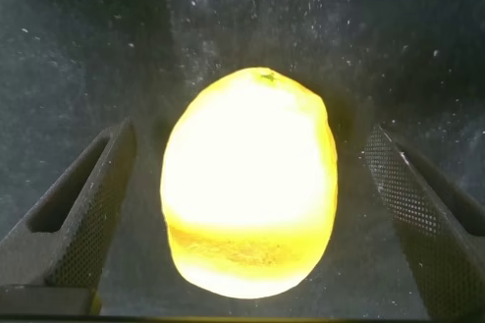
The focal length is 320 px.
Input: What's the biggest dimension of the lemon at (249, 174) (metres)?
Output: ~0.075 metres
